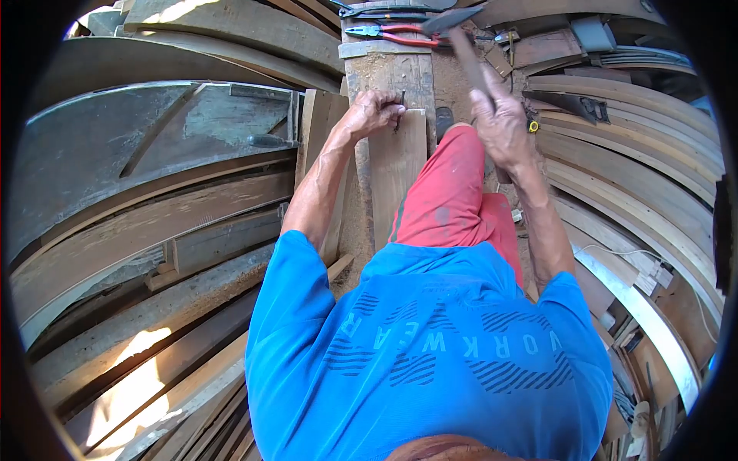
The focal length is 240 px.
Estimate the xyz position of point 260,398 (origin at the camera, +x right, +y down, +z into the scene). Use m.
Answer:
(-0.099, 0.149, 0.161)

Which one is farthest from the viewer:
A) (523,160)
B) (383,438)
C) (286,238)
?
(286,238)

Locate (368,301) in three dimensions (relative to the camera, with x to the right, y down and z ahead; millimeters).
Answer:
(-1, 85, 296)

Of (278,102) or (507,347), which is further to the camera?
(278,102)

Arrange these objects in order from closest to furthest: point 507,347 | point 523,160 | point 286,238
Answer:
point 507,347 < point 523,160 < point 286,238

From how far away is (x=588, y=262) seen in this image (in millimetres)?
940

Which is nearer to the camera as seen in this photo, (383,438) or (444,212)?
(383,438)

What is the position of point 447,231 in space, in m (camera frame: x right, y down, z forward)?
(0.151, -0.006, 0.443)

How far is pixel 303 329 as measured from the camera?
0.235 m

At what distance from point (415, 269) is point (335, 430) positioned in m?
0.338

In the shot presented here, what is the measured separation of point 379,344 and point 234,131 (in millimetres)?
557

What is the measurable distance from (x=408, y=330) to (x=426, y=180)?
32.4 centimetres

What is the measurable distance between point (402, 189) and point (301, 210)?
23.4cm

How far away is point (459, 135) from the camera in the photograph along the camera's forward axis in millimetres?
440

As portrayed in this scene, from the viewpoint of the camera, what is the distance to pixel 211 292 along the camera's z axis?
54.4cm

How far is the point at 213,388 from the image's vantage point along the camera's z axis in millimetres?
518

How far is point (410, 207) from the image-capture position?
482mm

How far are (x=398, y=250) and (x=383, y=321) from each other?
0.206m

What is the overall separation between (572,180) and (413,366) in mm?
1263

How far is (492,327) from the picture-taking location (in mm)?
243

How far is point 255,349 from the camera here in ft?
0.684

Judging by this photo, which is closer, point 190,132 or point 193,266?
point 190,132

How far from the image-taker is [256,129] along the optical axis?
0.535 m
